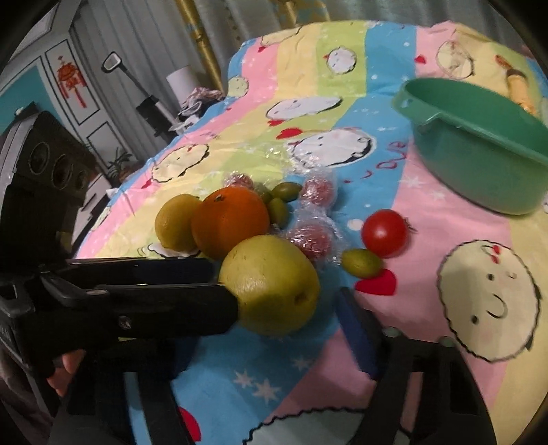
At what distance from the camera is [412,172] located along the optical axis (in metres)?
0.174

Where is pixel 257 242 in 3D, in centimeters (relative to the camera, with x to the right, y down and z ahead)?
(-0.8, 0.4, 10.9)

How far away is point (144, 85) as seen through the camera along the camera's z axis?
112.3 cm

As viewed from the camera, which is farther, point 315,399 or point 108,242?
point 108,242

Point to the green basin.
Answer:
(479, 144)

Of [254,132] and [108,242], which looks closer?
[108,242]

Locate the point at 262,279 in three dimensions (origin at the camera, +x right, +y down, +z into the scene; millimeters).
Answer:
(-4, 21, 95)

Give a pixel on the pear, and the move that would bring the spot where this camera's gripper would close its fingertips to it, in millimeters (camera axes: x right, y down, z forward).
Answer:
(271, 283), offset (-1, -14, -35)

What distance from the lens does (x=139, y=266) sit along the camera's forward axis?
0.123 m

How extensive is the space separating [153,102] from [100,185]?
1.140 meters

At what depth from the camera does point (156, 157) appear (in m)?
0.452

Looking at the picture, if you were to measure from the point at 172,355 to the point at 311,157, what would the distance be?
23.9 cm

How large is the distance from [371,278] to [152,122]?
149.0 centimetres

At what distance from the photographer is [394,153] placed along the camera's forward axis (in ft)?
0.660

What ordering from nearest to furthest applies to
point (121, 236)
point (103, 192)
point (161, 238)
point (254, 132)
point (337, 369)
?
point (337, 369) < point (161, 238) < point (121, 236) < point (254, 132) < point (103, 192)

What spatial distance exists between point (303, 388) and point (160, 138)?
2.001 meters

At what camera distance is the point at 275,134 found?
0.317 metres

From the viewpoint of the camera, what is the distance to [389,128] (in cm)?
23.7

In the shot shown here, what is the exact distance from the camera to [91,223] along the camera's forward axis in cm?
149.5
